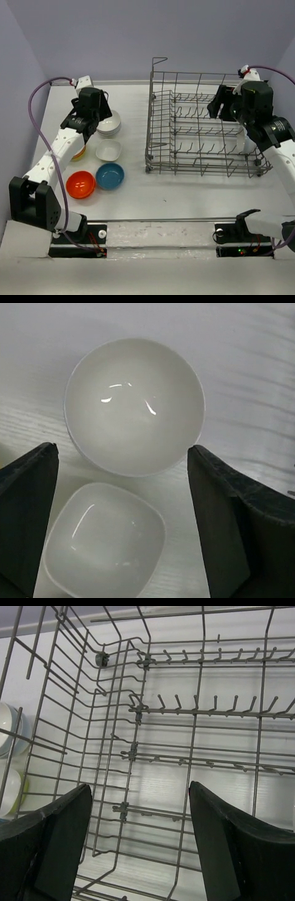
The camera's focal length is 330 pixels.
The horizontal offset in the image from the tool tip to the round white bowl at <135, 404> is 6 millimeters to the right.
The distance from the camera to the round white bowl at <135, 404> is 338 millimeters.
